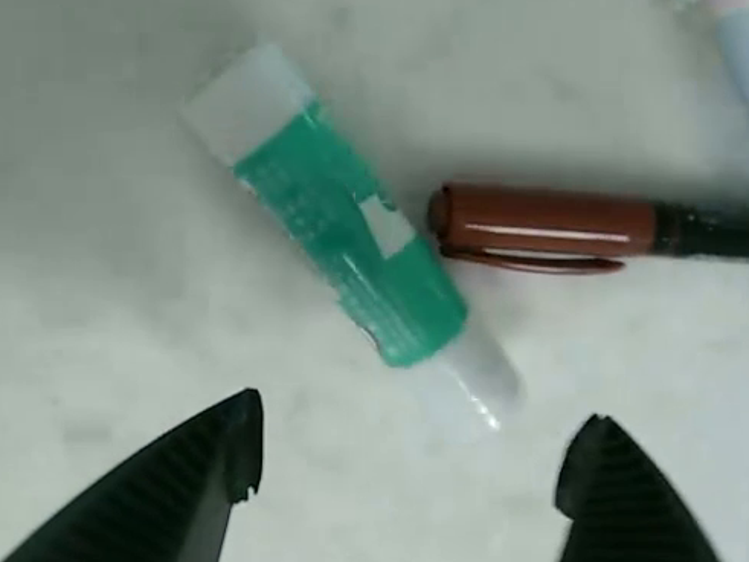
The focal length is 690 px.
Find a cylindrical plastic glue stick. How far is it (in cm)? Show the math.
Location: (260, 118)
Edges: (327, 277), (401, 215)
Span in pixels = √((401 − 327)² + (277 − 215)²) = 97 px
Physical span ≈ 2.2 cm
Depth = focal length × physical span ÷ span in pixels = 690 × 2.2 ÷ 97 = 15.6 cm
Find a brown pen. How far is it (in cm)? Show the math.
Location: (542, 231)
Edges: (596, 271), (602, 195)
Span in pixels = √((602 − 596)² + (271 − 195)²) = 76 px
Physical span ≈ 1.9 cm
Depth = focal length × physical span ÷ span in pixels = 690 × 1.9 ÷ 76 = 17.2 cm
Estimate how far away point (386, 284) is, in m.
0.158
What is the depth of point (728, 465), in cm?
20.6
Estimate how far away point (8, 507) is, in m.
0.176
